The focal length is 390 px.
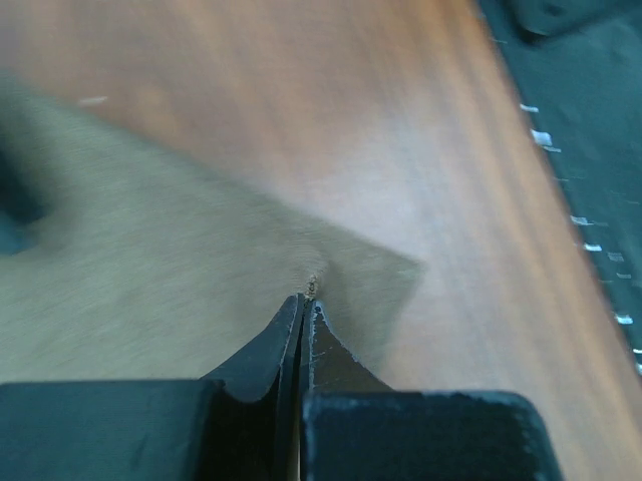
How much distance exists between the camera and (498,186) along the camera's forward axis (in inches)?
7.29

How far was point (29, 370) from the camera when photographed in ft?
0.614

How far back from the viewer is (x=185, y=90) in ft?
0.663

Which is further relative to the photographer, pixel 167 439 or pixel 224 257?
pixel 224 257

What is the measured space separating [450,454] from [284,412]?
6.2cm

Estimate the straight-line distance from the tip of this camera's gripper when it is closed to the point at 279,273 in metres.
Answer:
0.042

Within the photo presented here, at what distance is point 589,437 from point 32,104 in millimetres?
316

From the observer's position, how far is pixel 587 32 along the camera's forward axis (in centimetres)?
18.8

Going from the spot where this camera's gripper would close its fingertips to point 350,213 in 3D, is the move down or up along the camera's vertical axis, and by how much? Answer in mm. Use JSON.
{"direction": "up", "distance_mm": 39}

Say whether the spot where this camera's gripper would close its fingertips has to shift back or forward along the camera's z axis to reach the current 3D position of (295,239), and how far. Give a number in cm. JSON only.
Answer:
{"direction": "forward", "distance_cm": 4.0}

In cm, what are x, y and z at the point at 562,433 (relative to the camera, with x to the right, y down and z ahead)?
(10.3, 8.3, 16.9)

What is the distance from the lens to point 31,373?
0.187 meters

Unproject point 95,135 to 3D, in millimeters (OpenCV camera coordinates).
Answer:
(-121, -56, 202)

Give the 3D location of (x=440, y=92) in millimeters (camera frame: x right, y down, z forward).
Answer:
(56, -75, 193)

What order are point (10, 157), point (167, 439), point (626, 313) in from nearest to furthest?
point (167, 439) < point (626, 313) < point (10, 157)

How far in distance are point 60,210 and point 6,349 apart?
7.2cm

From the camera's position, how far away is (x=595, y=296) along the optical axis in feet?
0.577

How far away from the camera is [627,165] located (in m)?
0.180

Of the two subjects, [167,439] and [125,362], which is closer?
[167,439]

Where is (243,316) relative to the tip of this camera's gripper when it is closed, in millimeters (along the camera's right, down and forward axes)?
(-32, 10, 36)

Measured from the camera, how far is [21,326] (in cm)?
19.0

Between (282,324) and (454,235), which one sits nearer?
(282,324)

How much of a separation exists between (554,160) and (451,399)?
0.187 meters

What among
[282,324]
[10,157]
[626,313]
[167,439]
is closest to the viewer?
[167,439]

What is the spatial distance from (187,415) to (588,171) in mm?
205

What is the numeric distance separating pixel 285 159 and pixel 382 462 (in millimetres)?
176

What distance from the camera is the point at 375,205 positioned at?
7.39 inches
